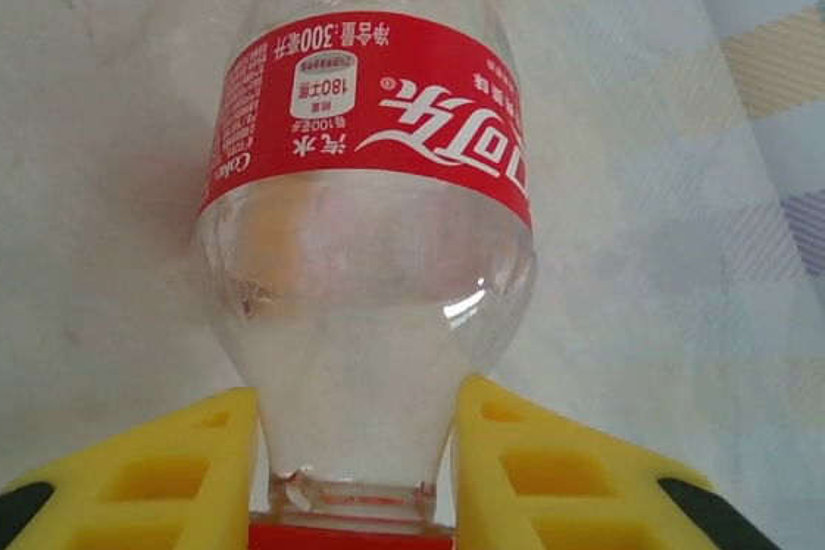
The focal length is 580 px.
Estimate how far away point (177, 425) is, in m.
0.076
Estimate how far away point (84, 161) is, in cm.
11.6
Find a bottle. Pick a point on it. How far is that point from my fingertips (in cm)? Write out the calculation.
Where the fingertips would meet: pixel (350, 419), depth ≈ 9.3 cm
Bottle: pixel (365, 246), depth ≈ 8.3 cm
Ahead = object depth - fingertip depth = 8.3 - 9.3 = -1.0 cm
Right of the fingertips ≈ 0.2 cm
Down from the fingertips ≈ -2.9 cm
Straight-line distance = √(ahead² + right² + down²) = √((-1.0)² + 0.2² + (-2.9)²) = 3.1 cm
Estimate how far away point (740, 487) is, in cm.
30.6
